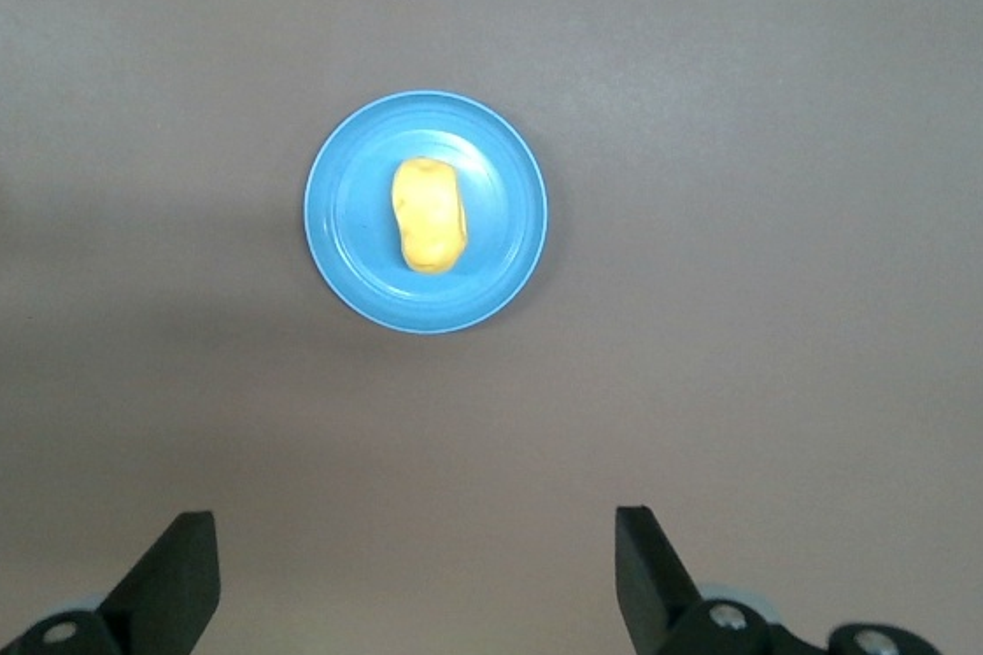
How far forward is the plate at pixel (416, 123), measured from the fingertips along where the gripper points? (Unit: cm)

40

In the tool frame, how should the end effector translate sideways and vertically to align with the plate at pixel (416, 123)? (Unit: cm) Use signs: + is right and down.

(-2, -14)

